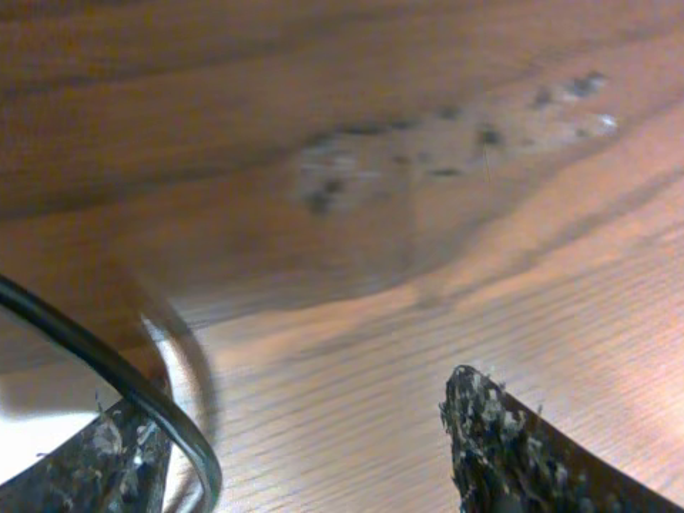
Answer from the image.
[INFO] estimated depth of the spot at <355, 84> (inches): 3.2
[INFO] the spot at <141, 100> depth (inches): 2.6
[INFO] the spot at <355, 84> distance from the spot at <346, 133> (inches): 0.3
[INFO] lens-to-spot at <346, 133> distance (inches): 3.4
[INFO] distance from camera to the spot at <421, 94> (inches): 3.5
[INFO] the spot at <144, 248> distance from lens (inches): 3.0
